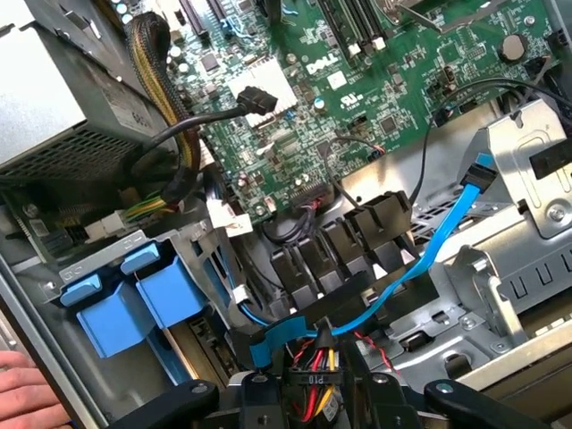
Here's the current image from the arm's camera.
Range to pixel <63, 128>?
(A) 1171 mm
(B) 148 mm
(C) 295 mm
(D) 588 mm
(B) 148 mm
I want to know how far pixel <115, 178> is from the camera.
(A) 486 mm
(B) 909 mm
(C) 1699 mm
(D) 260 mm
(D) 260 mm
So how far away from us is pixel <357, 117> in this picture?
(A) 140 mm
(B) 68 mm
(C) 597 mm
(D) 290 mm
(D) 290 mm
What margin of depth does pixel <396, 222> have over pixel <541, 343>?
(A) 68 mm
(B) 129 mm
(A) 68 mm
